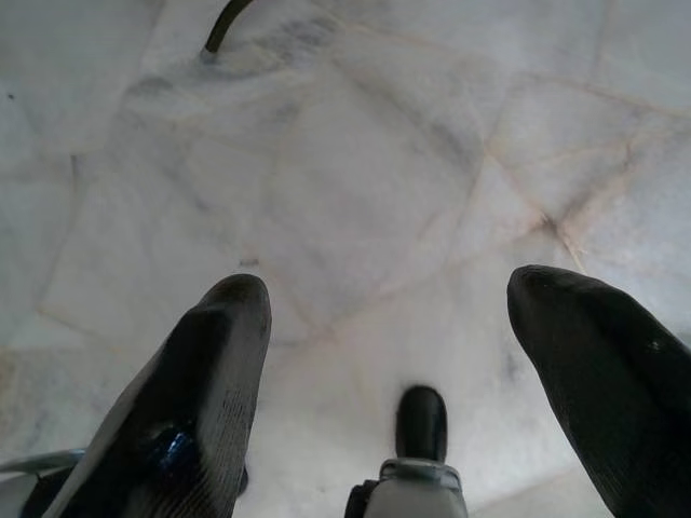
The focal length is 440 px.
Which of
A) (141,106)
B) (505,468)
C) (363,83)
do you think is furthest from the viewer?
(141,106)

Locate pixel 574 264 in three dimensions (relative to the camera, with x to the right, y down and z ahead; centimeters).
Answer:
(33.1, 1.2, 62.5)

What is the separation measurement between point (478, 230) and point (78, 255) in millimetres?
707

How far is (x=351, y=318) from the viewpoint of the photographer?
659 mm

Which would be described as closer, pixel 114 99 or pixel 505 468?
pixel 505 468

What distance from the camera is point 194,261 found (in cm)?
71.6

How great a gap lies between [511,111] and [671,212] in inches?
10.59

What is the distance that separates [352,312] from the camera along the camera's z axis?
660 millimetres

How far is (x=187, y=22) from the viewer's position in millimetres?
823

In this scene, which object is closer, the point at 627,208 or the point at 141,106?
the point at 627,208

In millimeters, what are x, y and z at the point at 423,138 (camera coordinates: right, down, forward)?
(123, -185, 680)

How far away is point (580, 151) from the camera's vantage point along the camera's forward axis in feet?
2.116

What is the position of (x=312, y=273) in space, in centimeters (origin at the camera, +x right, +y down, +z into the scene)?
(-5.1, 2.6, 67.7)

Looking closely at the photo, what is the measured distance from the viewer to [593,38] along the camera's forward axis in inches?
26.35

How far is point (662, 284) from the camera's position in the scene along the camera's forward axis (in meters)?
0.609

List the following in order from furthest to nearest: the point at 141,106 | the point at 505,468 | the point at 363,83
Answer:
the point at 141,106 → the point at 363,83 → the point at 505,468

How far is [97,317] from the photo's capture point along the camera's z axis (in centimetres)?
75.3

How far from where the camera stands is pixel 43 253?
2.675 ft

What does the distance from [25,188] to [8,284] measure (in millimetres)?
187

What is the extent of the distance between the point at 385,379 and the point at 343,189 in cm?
29.7

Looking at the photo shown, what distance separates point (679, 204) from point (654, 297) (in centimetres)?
14.0

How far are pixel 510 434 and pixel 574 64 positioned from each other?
56.2 cm

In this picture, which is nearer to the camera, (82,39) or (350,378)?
(350,378)
